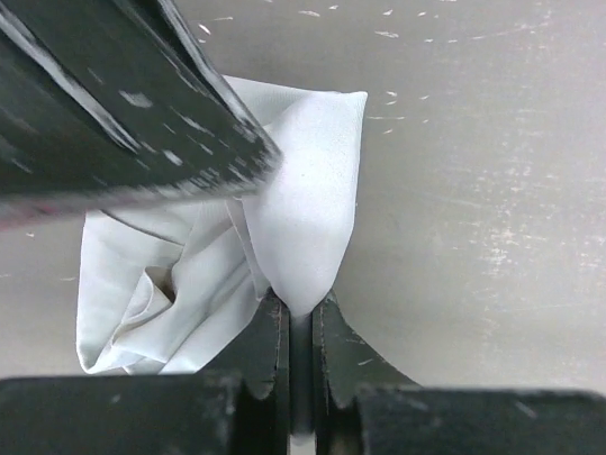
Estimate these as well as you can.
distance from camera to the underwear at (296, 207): 12.1 centimetres
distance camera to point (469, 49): 13.6 centimetres
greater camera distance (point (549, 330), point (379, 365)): point (549, 330)
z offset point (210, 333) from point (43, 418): 11.6 centimetres
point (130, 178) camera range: 7.6 centimetres
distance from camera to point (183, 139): 8.3 centimetres
